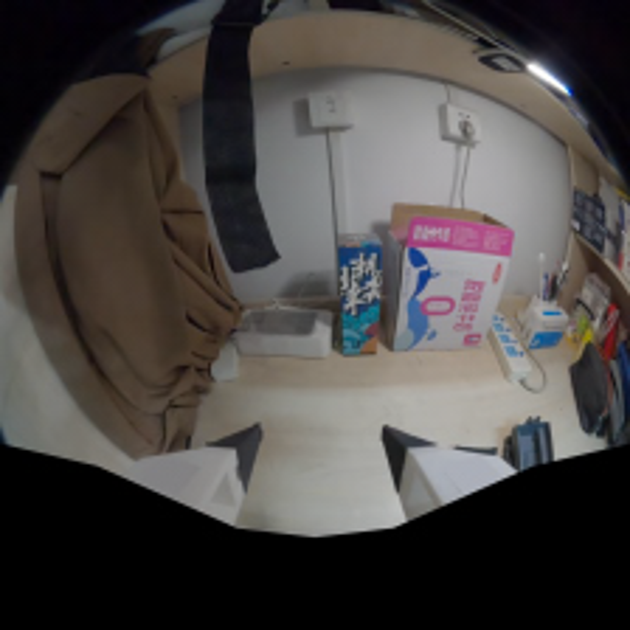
Could you estimate how far the light wooden desktop near column 352, row 400 is from the camera?

approximately 40.8 cm

Depth check: which is nearer the camera, the surface at column 499, row 448 or the surface at column 476, row 386?

the surface at column 499, row 448

In terms of distance to the camera, which is greater: the blue carton near column 361, row 296 or the surface at column 336, row 322?

the surface at column 336, row 322

Find the depth of the white power strip near column 516, row 352.

approximately 39.2 cm

Next: depth of the surface at column 237, row 296 minus depth of the surface at column 386, row 172.

approximately 21.9 cm

Which is closer to the camera if you compare the surface at column 482, row 195 and the surface at column 487, row 451?

the surface at column 487, row 451

